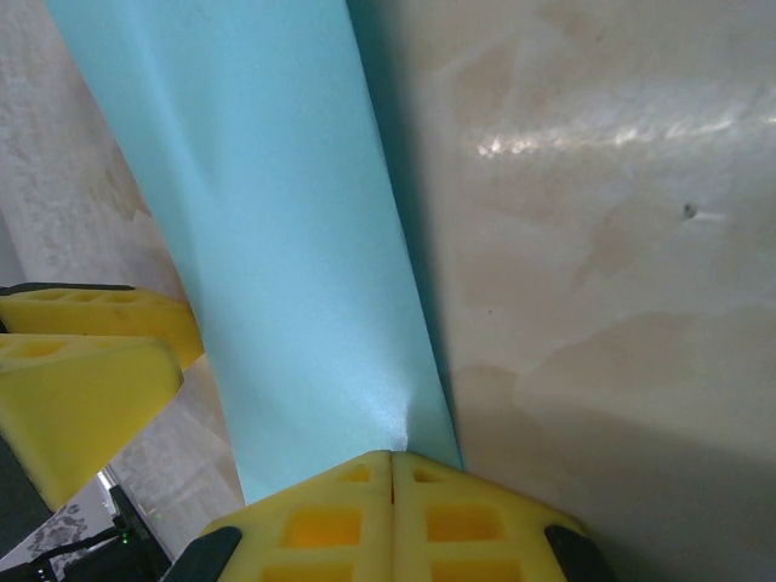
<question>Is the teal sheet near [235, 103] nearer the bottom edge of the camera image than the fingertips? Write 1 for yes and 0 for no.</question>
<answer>0.</answer>
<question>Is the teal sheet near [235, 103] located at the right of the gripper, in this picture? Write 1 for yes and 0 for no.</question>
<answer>0</answer>
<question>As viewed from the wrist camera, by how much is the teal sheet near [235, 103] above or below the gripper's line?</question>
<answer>Up: 6.6 cm.</answer>
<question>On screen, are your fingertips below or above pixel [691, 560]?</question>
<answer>Above.</answer>
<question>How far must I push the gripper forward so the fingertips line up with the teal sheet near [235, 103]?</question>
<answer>Around 3.2 cm.</answer>
